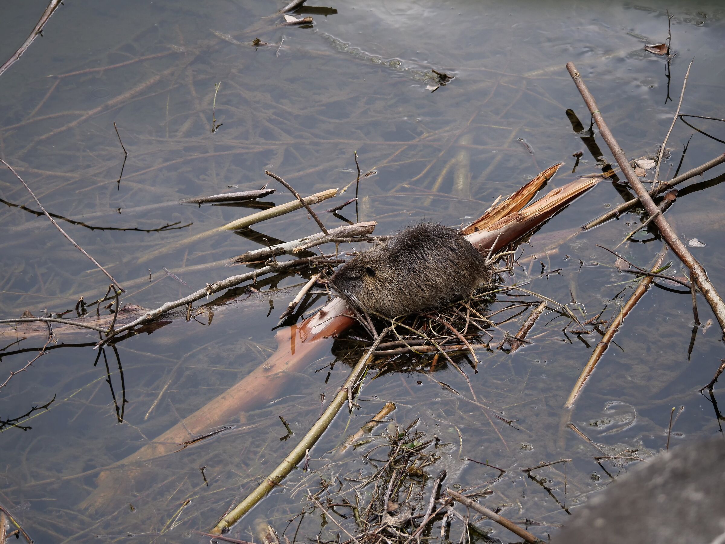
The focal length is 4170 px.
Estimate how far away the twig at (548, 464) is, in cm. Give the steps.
Edges: (523, 472), (567, 458)
Actual span ≈ 10.6 cm
Apparent span = √((567 − 523)² + (472 − 458)²) = 46 px
Distance = focal length × actual span ÷ apparent span = 4170 × 10.6 ÷ 46 = 960.9 cm
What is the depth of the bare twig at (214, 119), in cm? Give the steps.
Edges: (219, 82), (216, 131)
Actual span ≈ 13.3 cm
Apparent span = √((219 − 216)² + (131 − 82)²) = 49 px
Distance = focal length × actual span ÷ apparent span = 4170 × 13.3 ÷ 49 = 1131.9 cm
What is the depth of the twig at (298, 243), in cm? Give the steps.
Edges: (231, 261), (376, 224)
Actual span ≈ 38.2 cm
Apparent span = √((376 − 231)² + (261 − 224)²) = 150 px
Distance = focal length × actual span ÷ apparent span = 4170 × 38.2 ÷ 150 = 1062.0 cm
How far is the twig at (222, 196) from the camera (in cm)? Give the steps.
Edges: (181, 202), (274, 192)
Actual span ≈ 24.5 cm
Apparent span = √((274 − 181)² + (202 − 192)²) = 94 px
Distance = focal length × actual span ÷ apparent span = 4170 × 24.5 ÷ 94 = 1086.9 cm
